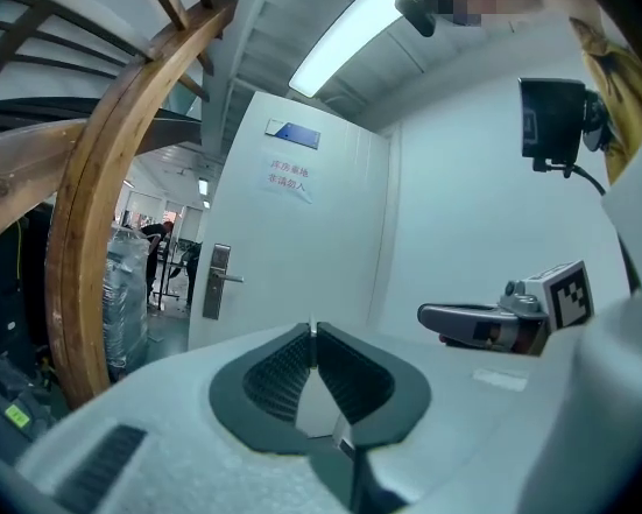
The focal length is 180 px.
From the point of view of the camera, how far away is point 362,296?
946mm

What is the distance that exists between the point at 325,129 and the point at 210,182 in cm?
350.5

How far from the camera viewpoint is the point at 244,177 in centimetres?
69.9

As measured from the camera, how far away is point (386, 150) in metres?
0.969

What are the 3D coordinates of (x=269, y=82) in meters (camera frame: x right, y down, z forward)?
(-0.411, -1.489, 1.041)

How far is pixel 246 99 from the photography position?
129.1 centimetres

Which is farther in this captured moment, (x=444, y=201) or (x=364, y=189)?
(x=364, y=189)

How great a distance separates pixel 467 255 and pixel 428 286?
21.4 cm

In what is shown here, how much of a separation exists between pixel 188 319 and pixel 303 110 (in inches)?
112.97

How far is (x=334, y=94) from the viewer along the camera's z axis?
112.3 cm

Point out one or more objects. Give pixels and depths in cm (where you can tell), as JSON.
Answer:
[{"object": "key", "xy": [311, 328]}, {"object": "lock plate", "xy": [216, 283], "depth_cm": 67.8}]

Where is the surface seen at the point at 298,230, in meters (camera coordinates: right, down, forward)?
(-0.102, -0.125, 0.804)

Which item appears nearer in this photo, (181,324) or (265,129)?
(265,129)

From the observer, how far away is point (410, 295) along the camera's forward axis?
0.800m

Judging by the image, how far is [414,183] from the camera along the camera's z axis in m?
0.835

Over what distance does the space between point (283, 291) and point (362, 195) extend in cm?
65.2

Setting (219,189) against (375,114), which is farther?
(375,114)

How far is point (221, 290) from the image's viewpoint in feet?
2.260
